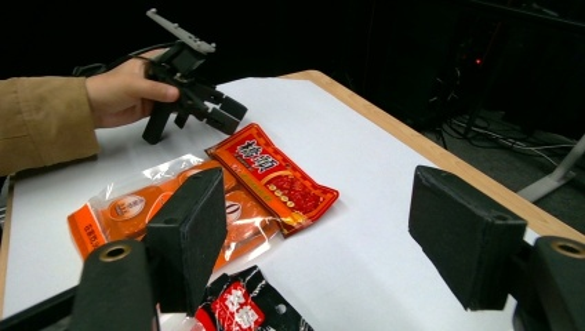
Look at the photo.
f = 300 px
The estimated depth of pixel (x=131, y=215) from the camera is 12.2 in.
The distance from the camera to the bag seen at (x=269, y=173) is 15.5 in.
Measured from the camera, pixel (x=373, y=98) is 68.5 in away.
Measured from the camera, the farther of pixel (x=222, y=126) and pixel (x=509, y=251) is pixel (x=222, y=126).
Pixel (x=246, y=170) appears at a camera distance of 15.5 in.
